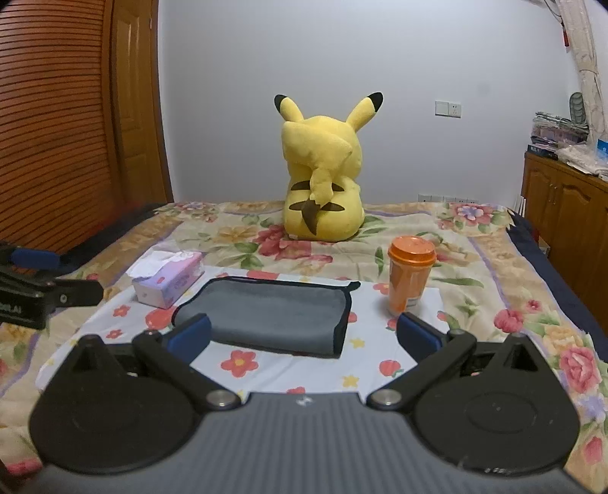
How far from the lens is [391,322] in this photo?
46.8 centimetres

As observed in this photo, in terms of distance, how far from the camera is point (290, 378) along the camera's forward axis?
0.368 meters

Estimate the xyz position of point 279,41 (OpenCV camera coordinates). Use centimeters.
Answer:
(-16.3, -129.5, 140.4)

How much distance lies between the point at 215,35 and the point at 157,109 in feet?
2.225

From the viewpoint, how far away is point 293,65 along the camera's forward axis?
4.811 ft

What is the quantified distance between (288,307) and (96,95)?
1036mm

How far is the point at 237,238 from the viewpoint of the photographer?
87.8 cm

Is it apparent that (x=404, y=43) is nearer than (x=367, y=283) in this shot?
No

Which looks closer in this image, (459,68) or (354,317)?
(354,317)

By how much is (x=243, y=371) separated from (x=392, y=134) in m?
1.589

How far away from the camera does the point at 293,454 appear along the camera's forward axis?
0.040m

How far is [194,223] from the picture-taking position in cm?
97.2

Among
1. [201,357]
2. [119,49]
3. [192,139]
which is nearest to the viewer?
[201,357]

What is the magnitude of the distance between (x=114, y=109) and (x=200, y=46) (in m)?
1.095

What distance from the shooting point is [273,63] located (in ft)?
4.854

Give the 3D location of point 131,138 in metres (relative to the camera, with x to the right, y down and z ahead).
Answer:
(-1.169, -0.745, 1.513)

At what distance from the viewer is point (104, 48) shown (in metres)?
0.652

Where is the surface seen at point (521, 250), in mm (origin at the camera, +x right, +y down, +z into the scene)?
(674, 3, 693)

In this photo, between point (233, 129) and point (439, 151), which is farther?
point (233, 129)

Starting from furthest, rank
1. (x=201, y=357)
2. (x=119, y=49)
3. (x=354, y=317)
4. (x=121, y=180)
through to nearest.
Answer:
(x=119, y=49) > (x=121, y=180) > (x=354, y=317) > (x=201, y=357)

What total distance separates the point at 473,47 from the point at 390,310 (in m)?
1.747

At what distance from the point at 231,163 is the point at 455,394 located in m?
1.968

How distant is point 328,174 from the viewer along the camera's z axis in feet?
2.339
